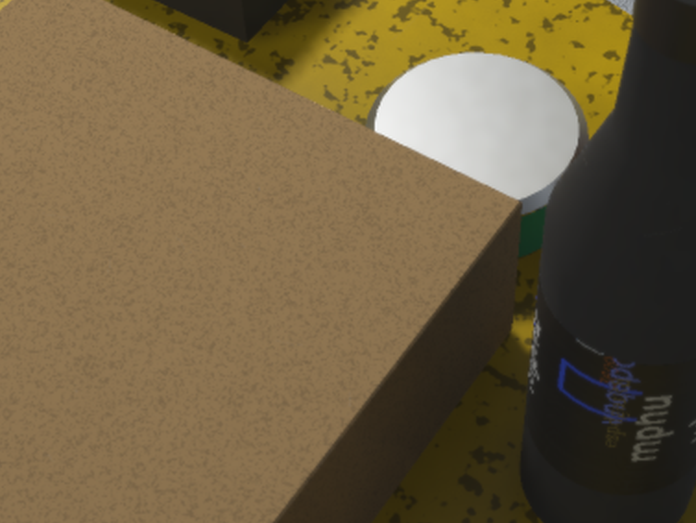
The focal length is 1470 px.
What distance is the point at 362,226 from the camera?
0.47m

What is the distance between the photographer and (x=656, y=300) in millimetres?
370

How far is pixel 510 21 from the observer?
2.079 ft

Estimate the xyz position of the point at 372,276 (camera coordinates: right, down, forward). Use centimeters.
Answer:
(0.8, 0.5, 46.2)

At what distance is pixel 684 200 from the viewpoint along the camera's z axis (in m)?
0.35

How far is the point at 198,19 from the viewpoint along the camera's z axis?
0.64 meters

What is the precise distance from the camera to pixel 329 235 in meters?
0.47

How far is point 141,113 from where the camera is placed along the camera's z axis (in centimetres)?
50.8

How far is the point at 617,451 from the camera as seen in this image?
430 millimetres

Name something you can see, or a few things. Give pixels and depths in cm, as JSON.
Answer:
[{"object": "bottle", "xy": [652, 250], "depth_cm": 36.3}]
